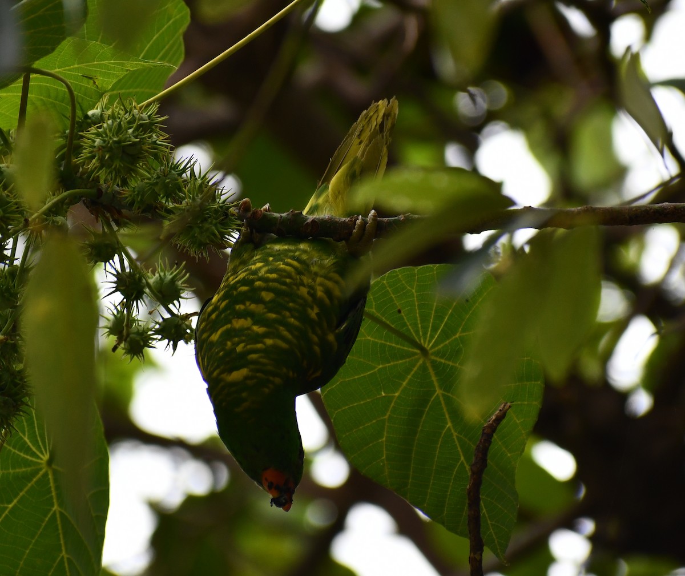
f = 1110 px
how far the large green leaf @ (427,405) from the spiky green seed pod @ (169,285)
About 6.1in
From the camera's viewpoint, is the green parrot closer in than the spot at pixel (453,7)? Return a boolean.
False
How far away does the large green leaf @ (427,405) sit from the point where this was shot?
About 23.6in
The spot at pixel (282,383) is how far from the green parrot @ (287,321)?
About 1.3in
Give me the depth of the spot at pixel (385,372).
About 23.8in
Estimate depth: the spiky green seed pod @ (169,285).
About 21.6in
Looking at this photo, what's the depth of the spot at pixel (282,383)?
About 22.3in
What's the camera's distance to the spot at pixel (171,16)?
About 23.5in
